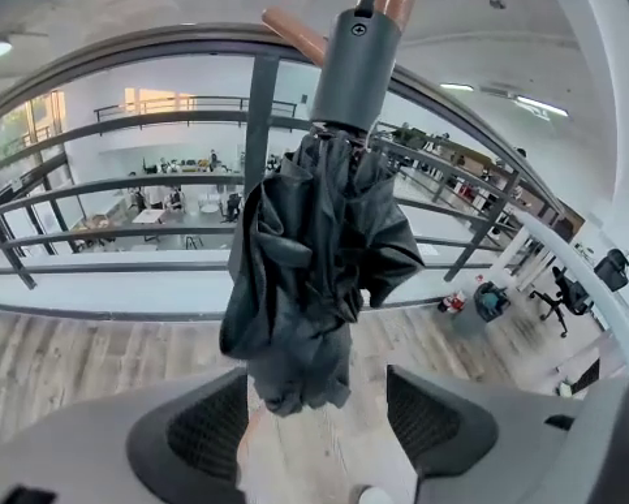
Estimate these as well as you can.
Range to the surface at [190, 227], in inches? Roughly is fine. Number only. 24
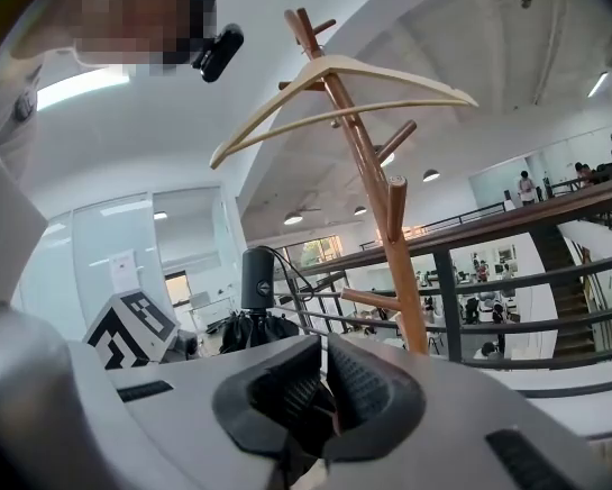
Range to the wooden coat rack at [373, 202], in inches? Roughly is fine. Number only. 9
